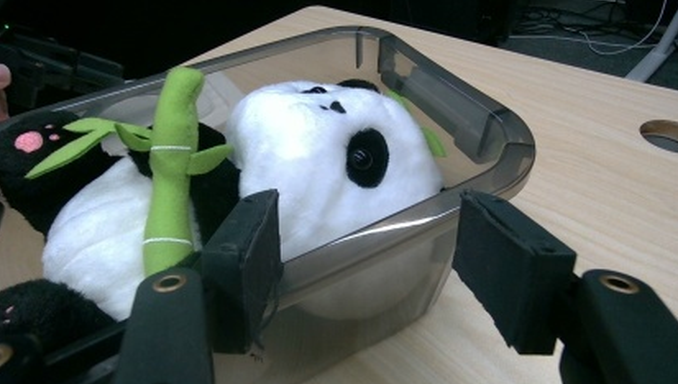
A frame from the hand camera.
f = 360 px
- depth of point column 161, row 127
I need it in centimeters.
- 14.9 cm
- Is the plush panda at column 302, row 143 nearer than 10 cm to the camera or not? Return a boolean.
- false
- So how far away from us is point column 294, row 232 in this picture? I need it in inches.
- 5.8 in
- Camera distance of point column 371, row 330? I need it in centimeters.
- 19.5 cm
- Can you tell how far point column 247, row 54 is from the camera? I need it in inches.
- 8.5 in
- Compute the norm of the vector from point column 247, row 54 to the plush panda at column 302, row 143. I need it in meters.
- 0.101 m
